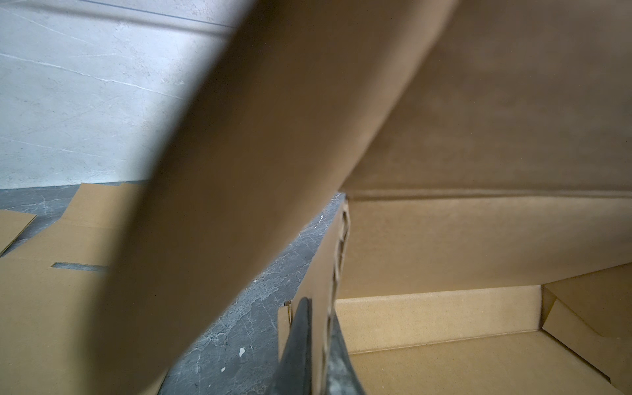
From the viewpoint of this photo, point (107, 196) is 28.4cm away.
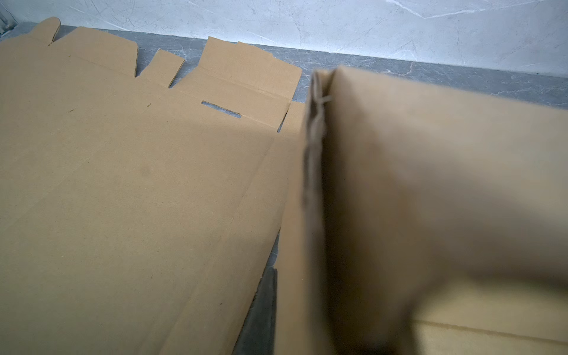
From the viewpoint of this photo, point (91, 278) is 14.8cm away.
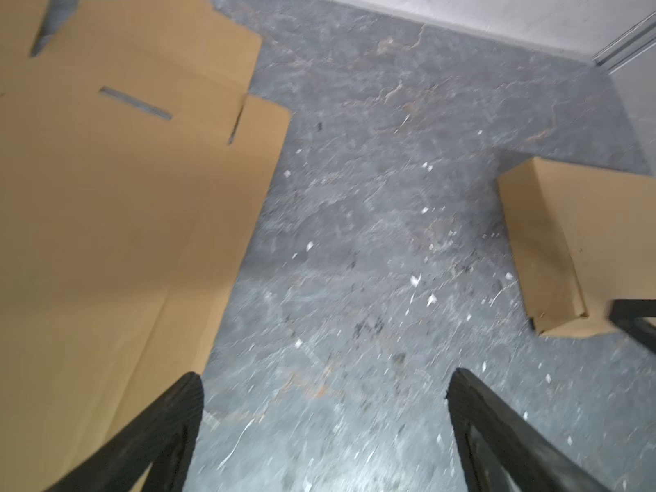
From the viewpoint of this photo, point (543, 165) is 30.9cm away.
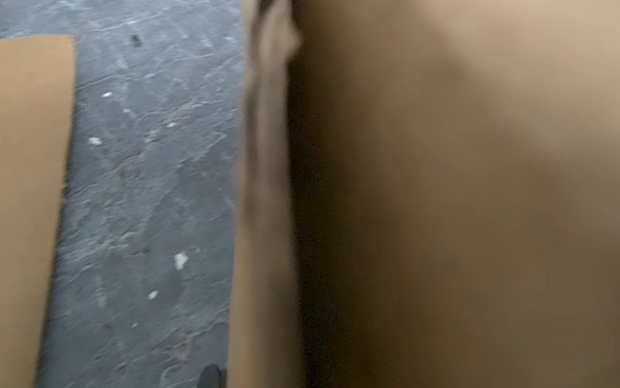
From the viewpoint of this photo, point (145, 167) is 20.2cm away.
